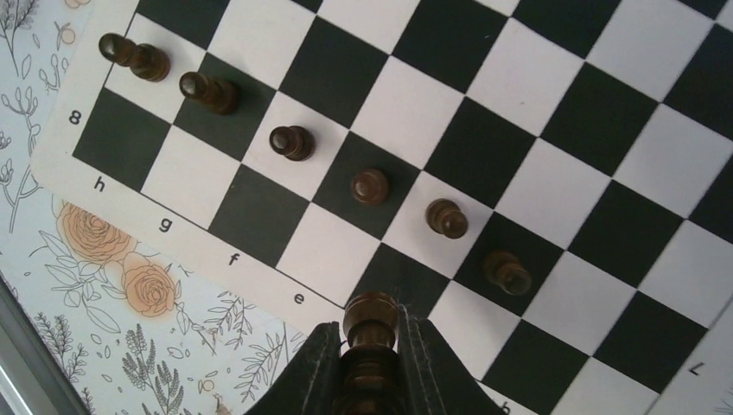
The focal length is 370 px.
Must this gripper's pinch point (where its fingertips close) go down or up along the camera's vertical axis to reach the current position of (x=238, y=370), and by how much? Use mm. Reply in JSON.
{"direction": "down", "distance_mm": 46}

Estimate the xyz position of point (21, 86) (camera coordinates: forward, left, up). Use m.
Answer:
(0.176, 0.166, 0.059)

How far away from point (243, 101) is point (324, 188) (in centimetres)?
5.4

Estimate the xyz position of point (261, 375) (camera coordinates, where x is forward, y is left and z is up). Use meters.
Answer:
(0.184, 0.053, -0.082)

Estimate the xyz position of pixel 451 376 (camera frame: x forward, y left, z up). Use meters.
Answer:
(0.064, -0.014, -0.029)

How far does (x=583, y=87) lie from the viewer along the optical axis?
15.8 centimetres

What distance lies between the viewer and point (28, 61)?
0.174 metres

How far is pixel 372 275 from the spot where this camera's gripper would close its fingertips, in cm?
7.8

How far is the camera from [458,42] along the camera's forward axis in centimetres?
16.0

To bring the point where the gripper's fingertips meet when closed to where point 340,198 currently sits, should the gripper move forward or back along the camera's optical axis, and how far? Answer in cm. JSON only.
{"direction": "forward", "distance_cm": 7.5}

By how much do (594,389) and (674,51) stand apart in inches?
6.05

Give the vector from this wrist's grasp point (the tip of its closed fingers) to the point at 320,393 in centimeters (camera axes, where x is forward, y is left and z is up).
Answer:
(-3.0, 1.0, 0.2)

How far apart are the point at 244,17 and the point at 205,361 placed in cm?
16.6

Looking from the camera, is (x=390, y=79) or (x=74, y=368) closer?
(x=390, y=79)

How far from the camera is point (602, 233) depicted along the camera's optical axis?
0.164 metres

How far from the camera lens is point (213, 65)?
168mm

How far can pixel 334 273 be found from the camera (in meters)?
0.175

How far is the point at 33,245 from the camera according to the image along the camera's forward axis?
0.185 metres

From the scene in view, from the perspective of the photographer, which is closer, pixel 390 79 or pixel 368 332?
pixel 368 332

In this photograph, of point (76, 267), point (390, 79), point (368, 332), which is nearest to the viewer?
point (368, 332)

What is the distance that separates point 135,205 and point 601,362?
0.763ft

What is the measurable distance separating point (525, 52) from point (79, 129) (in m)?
0.208

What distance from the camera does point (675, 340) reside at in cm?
16.8

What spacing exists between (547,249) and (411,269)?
0.203ft

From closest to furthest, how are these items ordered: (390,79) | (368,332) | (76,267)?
(368,332) < (390,79) < (76,267)

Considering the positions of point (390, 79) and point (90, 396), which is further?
point (90, 396)

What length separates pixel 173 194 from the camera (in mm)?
176
